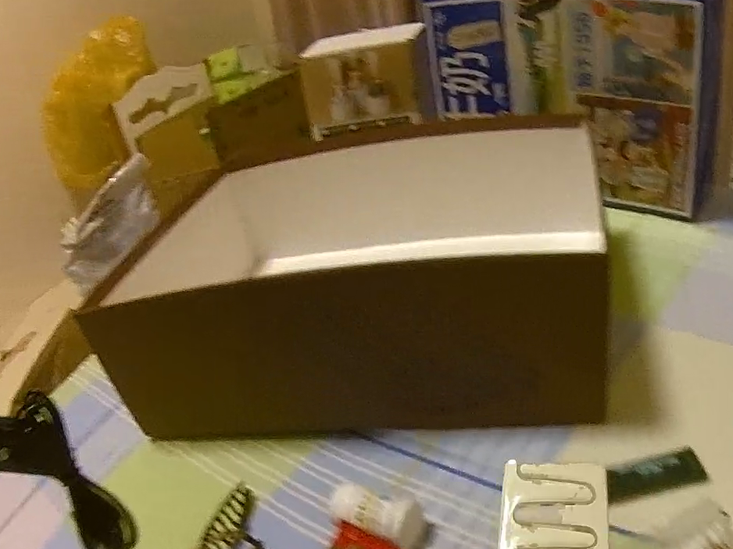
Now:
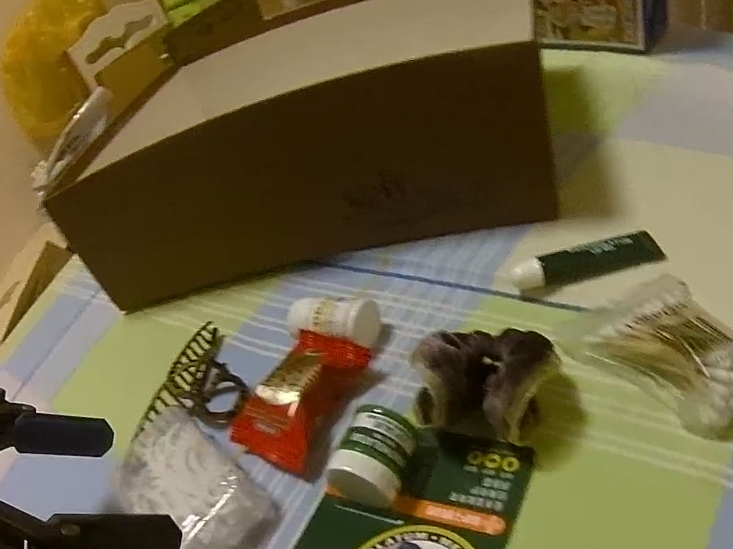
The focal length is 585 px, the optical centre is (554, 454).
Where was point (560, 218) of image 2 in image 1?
[606, 422]
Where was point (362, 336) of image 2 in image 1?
[406, 539]
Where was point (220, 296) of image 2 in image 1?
[253, 449]
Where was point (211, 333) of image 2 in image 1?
[245, 495]
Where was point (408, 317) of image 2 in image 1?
[450, 517]
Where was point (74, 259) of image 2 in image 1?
[98, 364]
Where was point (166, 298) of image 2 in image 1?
[195, 436]
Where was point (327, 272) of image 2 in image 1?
[367, 447]
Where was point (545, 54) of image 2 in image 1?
[591, 211]
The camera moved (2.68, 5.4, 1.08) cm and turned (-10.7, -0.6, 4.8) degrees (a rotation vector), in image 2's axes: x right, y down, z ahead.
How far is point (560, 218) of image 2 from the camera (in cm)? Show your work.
In image 1: (606, 422)
Lens distortion: too large to triangulate
Estimated depth: about 32.8 cm
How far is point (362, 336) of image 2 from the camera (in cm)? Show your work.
In image 1: (406, 539)
Lens distortion: too large to triangulate
Estimated depth: about 28.1 cm
